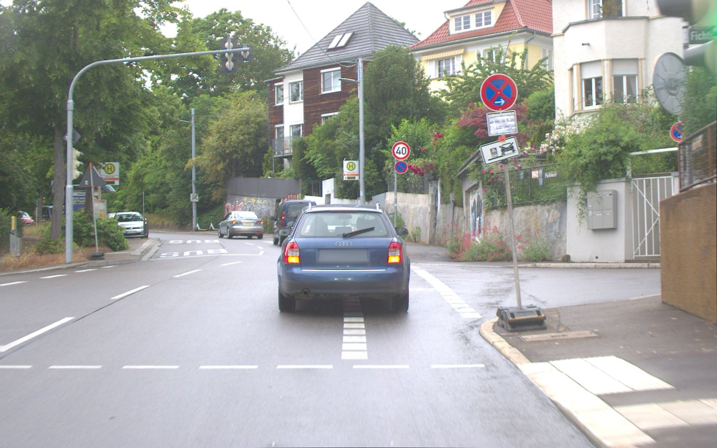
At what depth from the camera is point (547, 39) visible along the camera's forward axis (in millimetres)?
73880

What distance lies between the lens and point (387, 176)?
60.1 meters

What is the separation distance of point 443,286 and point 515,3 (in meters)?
56.7

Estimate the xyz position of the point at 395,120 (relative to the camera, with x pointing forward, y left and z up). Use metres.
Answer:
(60.24, -1.84, 4.64)

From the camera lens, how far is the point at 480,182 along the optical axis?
124 ft

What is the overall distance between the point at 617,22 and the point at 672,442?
41.9 metres

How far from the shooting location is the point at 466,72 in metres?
69.9

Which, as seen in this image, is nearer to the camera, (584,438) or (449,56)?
(584,438)

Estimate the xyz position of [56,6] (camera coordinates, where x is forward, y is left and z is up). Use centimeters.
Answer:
(3902, 912, 646)

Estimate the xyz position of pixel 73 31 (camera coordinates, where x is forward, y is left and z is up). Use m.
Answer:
(38.37, 8.47, 5.60)

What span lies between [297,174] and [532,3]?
17.2 m

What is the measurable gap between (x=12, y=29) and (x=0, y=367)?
87.5 ft

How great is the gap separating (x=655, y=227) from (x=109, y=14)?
2302 cm

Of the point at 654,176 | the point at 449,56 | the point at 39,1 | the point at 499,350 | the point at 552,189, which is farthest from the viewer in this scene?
the point at 449,56

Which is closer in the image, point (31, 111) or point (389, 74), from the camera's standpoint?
point (31, 111)

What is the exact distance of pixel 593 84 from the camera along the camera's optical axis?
48775 millimetres

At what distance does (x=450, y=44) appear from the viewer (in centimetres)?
7683

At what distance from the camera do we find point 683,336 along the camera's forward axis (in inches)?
493

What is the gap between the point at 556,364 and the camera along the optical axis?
11.4 metres

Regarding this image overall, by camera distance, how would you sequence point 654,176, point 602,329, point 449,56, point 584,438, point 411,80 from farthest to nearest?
point 449,56
point 411,80
point 654,176
point 602,329
point 584,438

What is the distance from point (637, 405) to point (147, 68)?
36.1 m

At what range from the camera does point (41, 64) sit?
36425 mm

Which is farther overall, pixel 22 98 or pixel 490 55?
pixel 490 55
